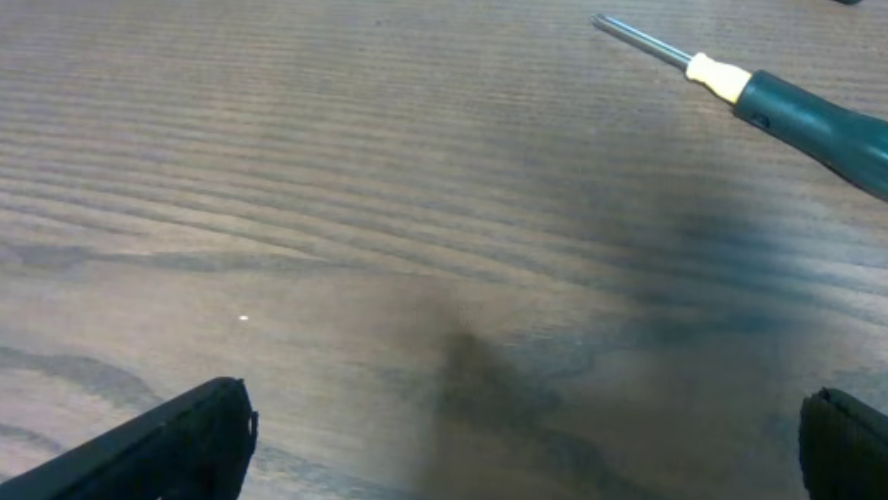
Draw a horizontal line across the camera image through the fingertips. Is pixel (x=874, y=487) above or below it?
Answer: Pixel (x=874, y=487) appears below the fingertips in the camera image.
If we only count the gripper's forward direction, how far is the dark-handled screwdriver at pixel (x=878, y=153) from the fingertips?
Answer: Depth-wise, along the approach, the dark-handled screwdriver at pixel (x=878, y=153) lies in front of the fingers by 10.0cm.
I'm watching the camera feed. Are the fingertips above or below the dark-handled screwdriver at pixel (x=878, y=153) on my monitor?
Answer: The fingertips appear below the dark-handled screwdriver at pixel (x=878, y=153) in the frame.
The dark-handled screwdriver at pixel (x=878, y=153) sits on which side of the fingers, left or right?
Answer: To bring the tool in line with the dark-handled screwdriver at pixel (x=878, y=153), nudge it right.
